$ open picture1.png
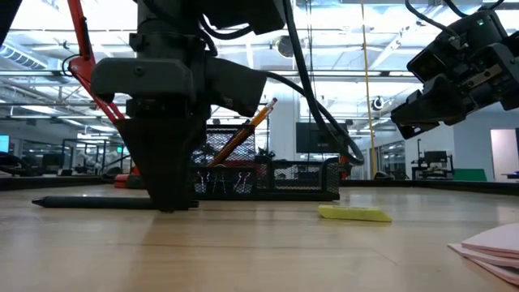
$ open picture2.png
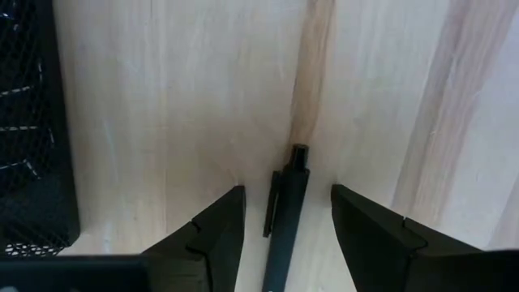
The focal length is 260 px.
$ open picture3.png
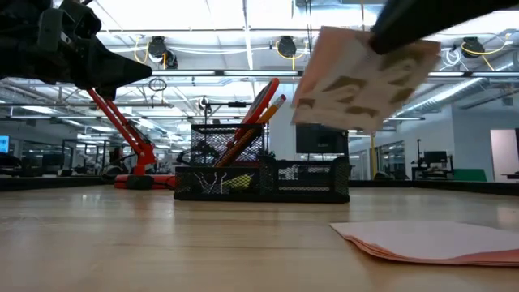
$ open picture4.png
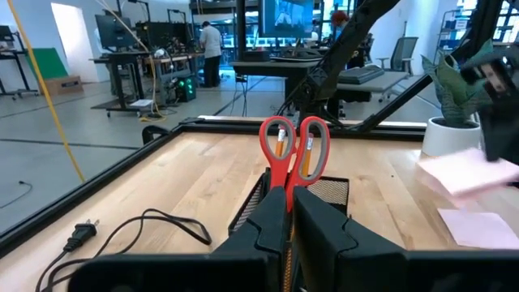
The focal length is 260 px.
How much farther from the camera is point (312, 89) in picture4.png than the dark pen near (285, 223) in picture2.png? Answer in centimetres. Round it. 57 centimetres
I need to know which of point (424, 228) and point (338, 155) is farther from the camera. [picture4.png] point (338, 155)
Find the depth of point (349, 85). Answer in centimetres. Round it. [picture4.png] 106 centimetres
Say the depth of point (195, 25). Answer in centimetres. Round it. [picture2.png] 7 centimetres
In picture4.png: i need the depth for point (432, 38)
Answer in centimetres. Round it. 441 centimetres
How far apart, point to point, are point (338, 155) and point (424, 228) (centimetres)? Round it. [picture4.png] 26 centimetres
